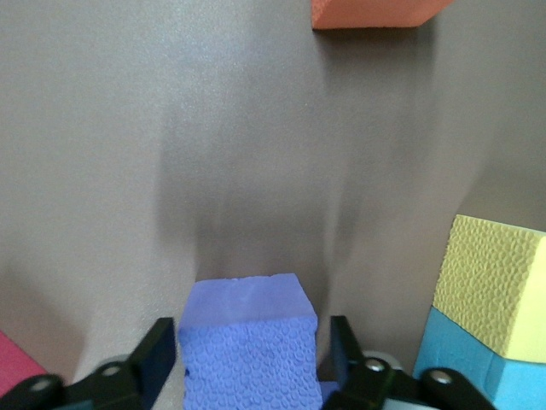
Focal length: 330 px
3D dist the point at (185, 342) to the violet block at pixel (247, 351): 2.5 centimetres.
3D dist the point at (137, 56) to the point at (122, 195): 7.2 centimetres.
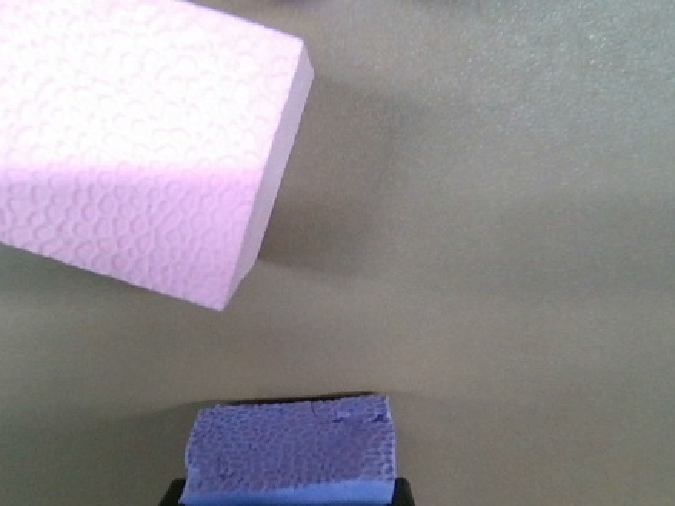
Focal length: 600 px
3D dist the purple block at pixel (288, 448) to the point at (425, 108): 10.5 centimetres.
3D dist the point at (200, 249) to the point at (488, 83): 10.5 centimetres.
